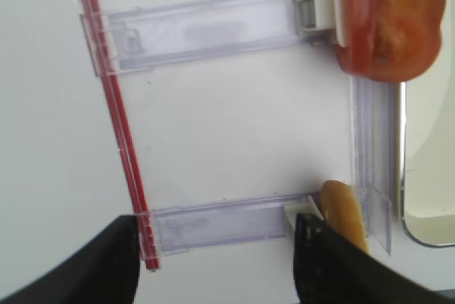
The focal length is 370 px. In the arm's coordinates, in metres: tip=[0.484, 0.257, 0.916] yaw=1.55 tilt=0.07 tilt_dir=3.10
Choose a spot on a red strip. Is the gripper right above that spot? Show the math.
Red strip: pixel (120, 136)
Going straight down, the gripper lands at: (214, 132)
Gap right in the picture ≈ -0.066 m
Gap up in the picture ≈ -0.002 m
Picture right, in the arm's axes = (cos(yaw), sin(yaw)) = (cos(1.55), sin(1.55)) = (0.021, 1.000)
Picture up, in the arm's axes = (-sin(yaw), cos(yaw)) = (-1.000, 0.021)
Move = gap right * picture right + gap up * picture up = -0.066 * (0.021, 1.000) + (-0.002) * (-1.000, 0.021) = (0.001, -0.066) m
Goal = tip + move = (0.484, 0.257) + (0.001, -0.066) = (0.485, 0.191) m
Length of the move = sqrt(0.001^2 + (-0.066)^2) = 0.066 m
Lined up (within 0.02 m)? 0.066 >= 0.02, so no
